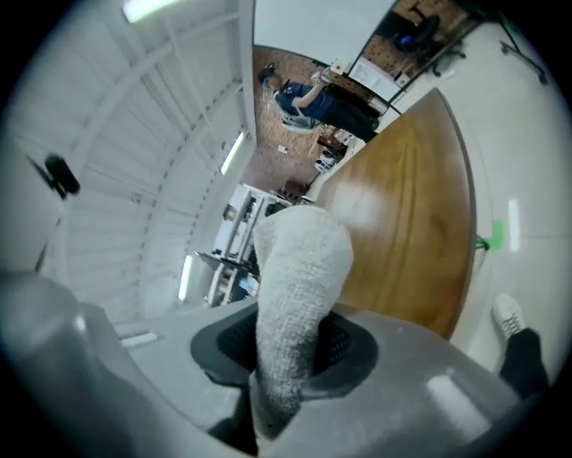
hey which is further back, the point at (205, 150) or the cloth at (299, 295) the point at (205, 150)
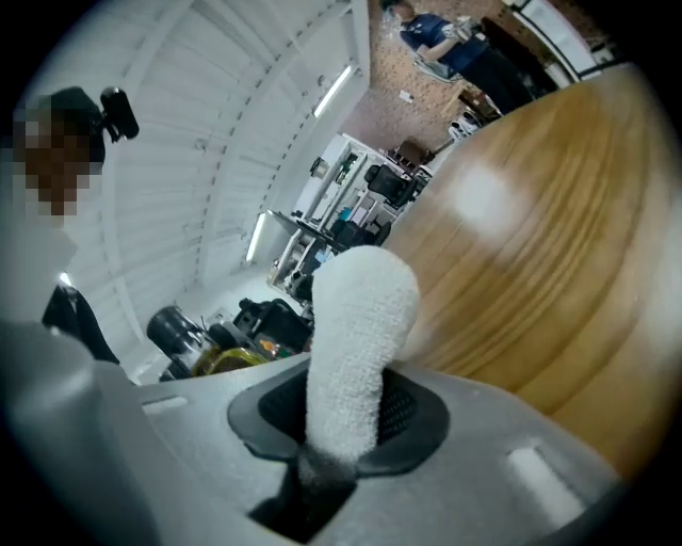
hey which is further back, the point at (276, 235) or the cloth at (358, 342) the point at (276, 235)
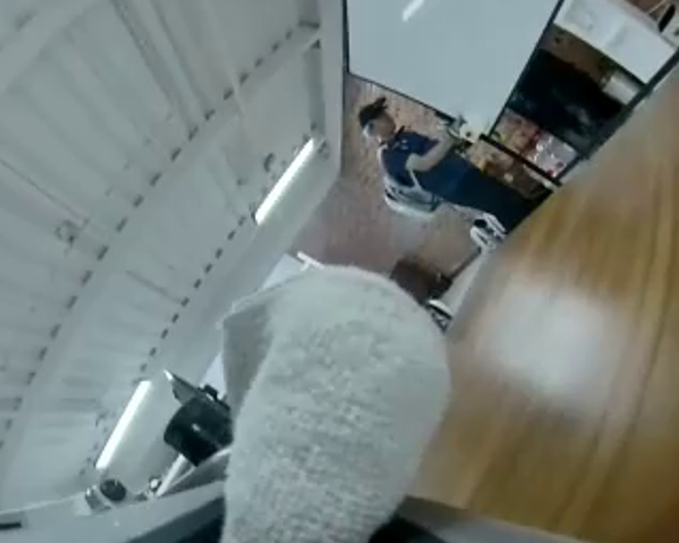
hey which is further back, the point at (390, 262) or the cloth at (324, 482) the point at (390, 262)
